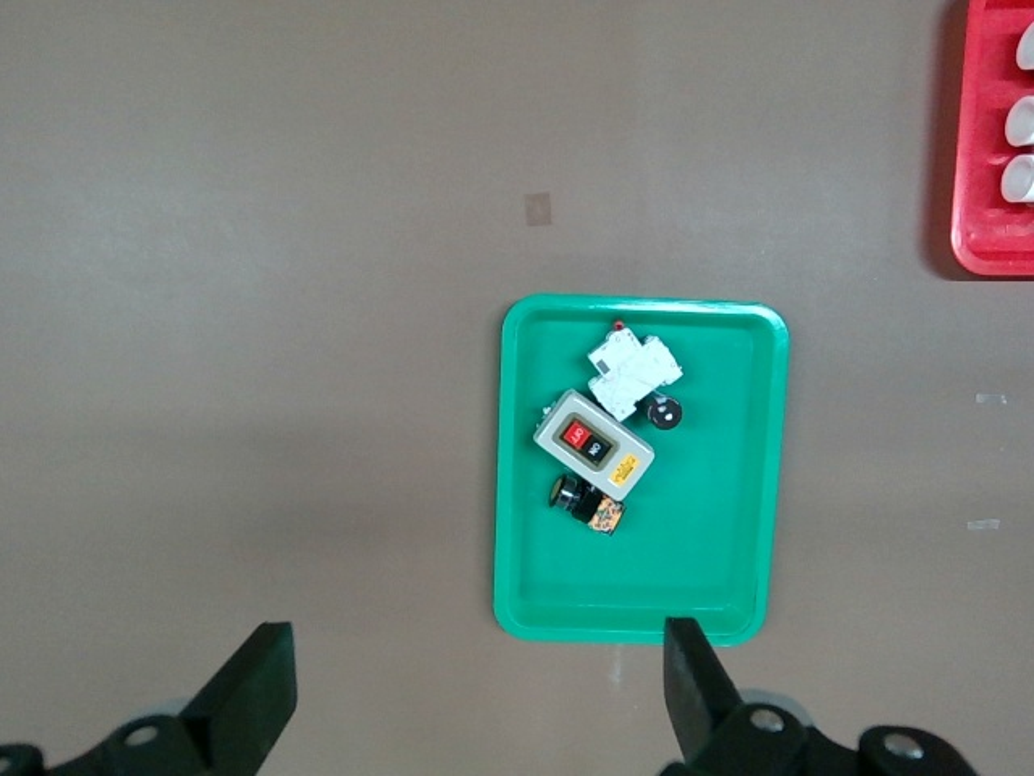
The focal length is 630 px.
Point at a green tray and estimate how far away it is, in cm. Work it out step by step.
Pixel: (687, 553)
Edge pixels: (633, 643), (646, 299)
Apparent span = sqrt((646 - 633)^2 + (643 - 299)^2) = 344 px
True span: about 33.1 cm
Depth = focal length * true span / apparent span = 630 * 33.1 / 344 = 60.6 cm
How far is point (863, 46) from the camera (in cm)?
56.8
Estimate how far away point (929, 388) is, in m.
0.604
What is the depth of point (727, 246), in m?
0.589
